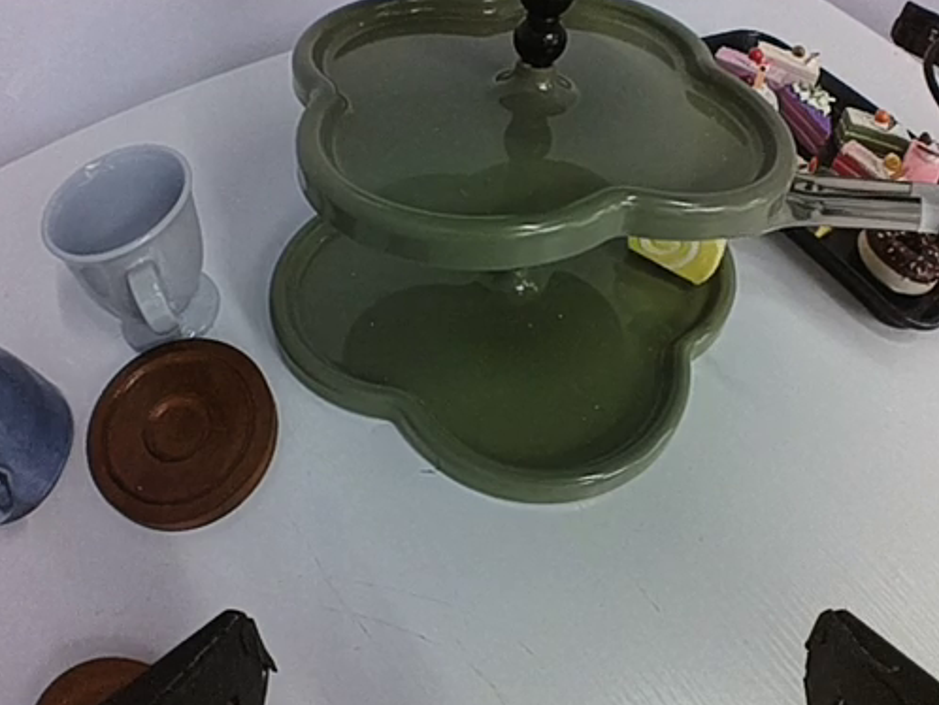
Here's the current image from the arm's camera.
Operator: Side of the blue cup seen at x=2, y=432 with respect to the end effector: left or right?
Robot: left
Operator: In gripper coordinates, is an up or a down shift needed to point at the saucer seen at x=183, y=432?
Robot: down
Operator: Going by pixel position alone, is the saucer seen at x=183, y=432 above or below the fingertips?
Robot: above
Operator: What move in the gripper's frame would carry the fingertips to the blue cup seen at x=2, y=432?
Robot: 26.4 cm left, 6.0 cm down and 12.7 cm forward
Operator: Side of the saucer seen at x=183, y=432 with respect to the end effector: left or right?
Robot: left
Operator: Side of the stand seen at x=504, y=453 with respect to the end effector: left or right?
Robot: left
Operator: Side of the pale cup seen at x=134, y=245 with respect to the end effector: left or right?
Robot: left
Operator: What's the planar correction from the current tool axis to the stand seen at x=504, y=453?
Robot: 1.8 cm left and 10.2 cm down
